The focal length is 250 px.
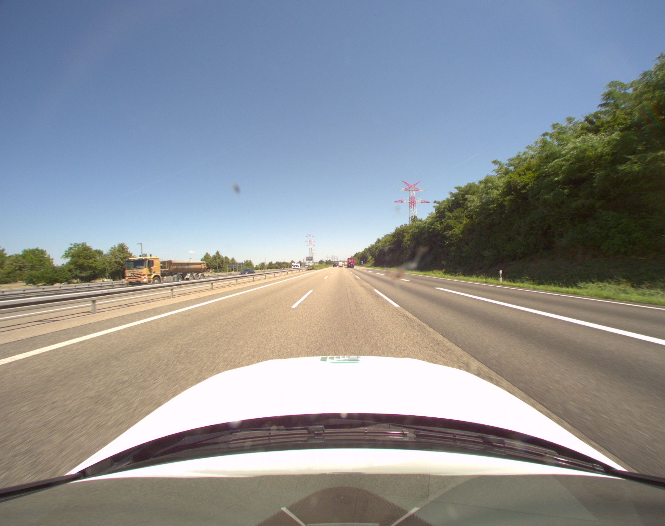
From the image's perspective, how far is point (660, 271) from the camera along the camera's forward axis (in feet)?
36.1

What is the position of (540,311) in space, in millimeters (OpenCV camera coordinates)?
(6045, 1459, 7384)

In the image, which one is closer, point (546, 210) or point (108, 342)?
point (108, 342)

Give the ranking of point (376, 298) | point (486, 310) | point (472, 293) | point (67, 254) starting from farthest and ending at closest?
point (67, 254), point (472, 293), point (376, 298), point (486, 310)

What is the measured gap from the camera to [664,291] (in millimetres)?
9890

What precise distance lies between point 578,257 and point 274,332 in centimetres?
1891

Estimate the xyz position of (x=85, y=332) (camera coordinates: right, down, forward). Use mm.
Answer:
(-6229, 1731, 6166)

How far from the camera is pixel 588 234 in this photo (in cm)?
1463

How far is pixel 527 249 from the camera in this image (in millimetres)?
19743

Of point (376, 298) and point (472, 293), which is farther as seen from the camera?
point (472, 293)

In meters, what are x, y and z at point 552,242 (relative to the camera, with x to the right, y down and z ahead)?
(17.57, -1.55, 20.33)

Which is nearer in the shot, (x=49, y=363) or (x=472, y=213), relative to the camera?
(x=49, y=363)

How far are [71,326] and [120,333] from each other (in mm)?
2283

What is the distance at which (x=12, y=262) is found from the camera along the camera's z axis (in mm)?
62983

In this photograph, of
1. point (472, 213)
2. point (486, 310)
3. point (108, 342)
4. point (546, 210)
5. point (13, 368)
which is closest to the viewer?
point (13, 368)

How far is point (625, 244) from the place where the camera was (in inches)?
510

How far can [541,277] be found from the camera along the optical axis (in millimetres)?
16231

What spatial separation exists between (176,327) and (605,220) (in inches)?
826

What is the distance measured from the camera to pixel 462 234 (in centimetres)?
3075

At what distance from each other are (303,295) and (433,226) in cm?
2906

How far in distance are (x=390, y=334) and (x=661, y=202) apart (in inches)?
644

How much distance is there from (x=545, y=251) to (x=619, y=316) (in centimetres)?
1405

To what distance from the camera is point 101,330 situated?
6.18 metres
